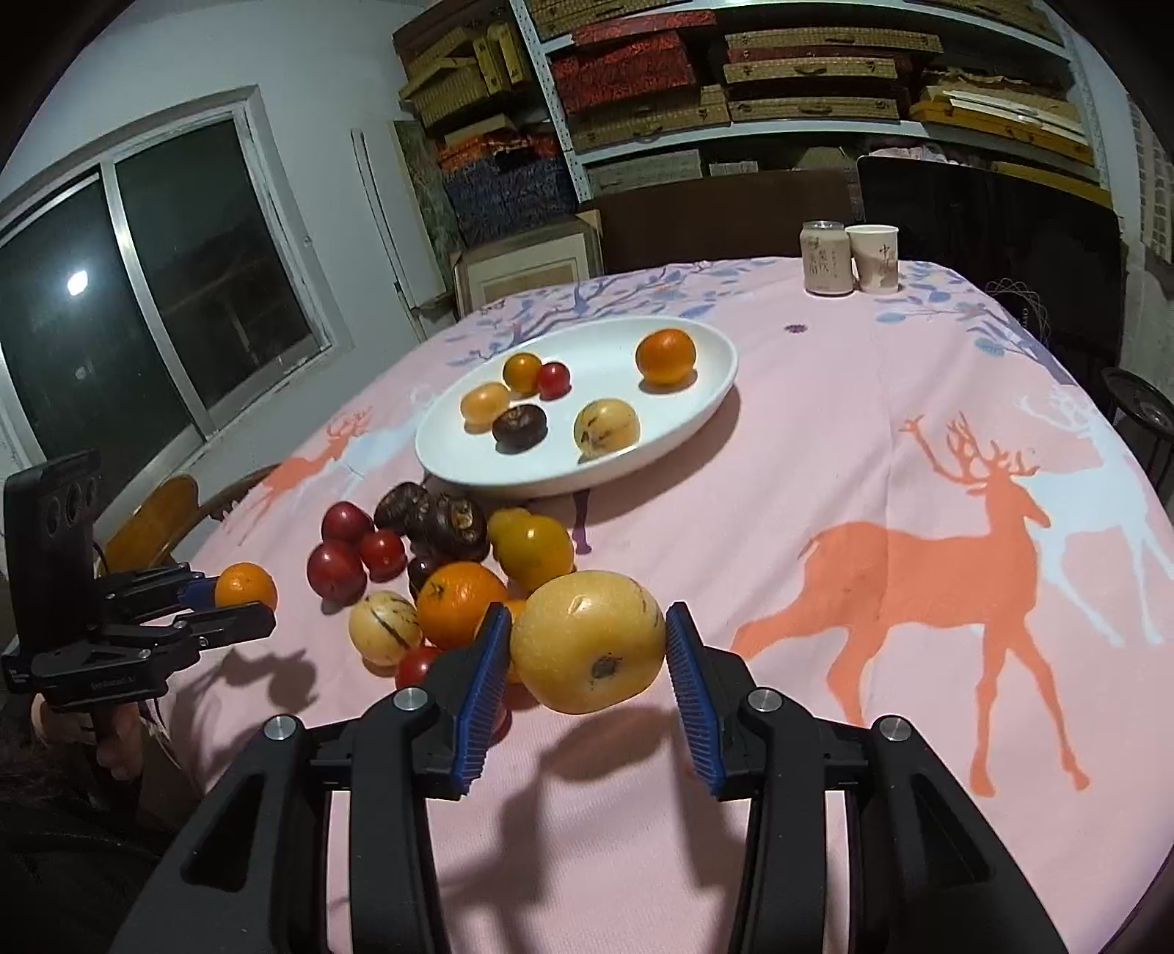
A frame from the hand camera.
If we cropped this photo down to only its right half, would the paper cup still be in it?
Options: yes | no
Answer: yes
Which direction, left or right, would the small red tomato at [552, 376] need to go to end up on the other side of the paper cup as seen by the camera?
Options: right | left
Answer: right
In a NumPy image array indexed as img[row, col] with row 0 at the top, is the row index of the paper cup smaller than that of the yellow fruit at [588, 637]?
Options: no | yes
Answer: yes
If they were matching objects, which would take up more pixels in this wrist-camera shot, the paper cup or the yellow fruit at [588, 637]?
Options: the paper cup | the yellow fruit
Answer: the yellow fruit
